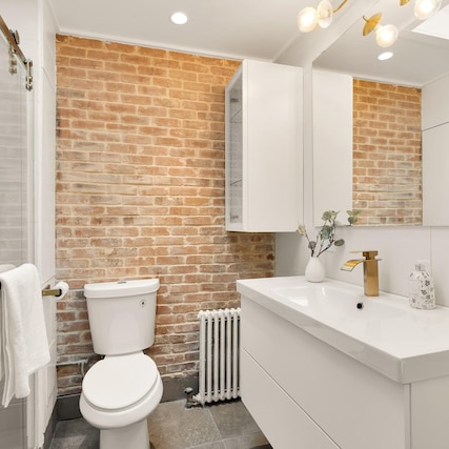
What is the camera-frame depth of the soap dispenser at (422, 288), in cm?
115.6
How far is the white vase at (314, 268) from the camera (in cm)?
170.8
